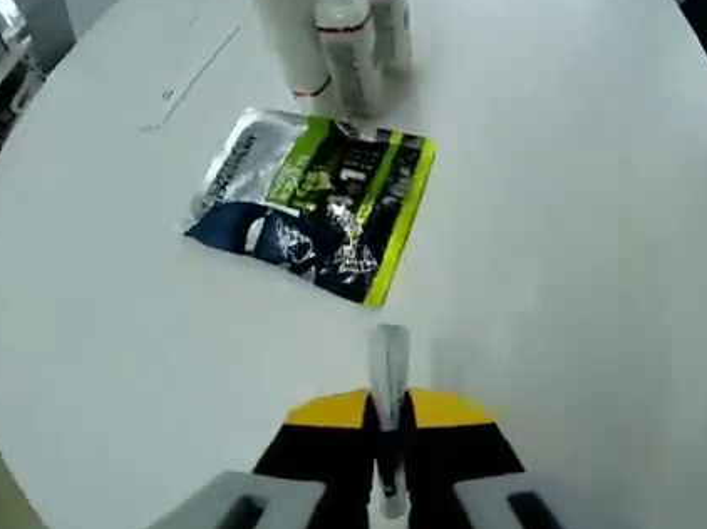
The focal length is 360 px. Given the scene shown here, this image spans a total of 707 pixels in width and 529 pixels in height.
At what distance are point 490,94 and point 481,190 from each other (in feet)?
0.29

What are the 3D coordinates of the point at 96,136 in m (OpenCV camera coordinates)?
(-0.311, -0.141, 0.318)

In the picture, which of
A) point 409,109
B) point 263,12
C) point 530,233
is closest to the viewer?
point 263,12

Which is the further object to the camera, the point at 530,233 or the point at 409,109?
the point at 409,109

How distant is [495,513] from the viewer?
49mm

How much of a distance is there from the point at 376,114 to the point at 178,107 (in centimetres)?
20.4

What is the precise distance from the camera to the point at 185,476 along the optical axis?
0.18m

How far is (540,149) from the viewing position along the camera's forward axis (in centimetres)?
20.6

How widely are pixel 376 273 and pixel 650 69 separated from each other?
13.15 inches

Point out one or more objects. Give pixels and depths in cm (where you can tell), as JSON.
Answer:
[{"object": "small clear tube", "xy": [387, 374]}, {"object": "flat green-and-black foil sachet", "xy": [315, 201], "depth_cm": 21.8}, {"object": "round white worktop", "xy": [595, 164], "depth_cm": 19.4}]

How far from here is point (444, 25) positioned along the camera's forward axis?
0.869 feet

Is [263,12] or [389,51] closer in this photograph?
[263,12]

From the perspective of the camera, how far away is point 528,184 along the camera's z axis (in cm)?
20.0

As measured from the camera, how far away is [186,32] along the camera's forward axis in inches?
13.96

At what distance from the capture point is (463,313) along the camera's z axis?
0.18 metres

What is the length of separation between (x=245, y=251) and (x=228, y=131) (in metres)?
0.12

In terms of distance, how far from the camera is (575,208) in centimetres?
18.9

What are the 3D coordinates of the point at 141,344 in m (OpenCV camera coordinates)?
(-0.152, 0.059, 0.216)
